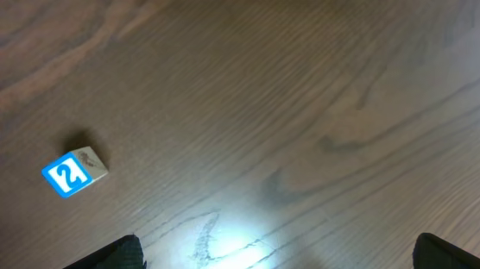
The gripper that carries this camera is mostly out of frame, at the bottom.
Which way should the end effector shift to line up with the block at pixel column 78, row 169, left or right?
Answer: left
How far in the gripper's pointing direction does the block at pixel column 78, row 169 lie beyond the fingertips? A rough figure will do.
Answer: 13 cm
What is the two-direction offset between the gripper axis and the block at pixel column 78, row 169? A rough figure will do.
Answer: 16 cm left, then 4 cm down
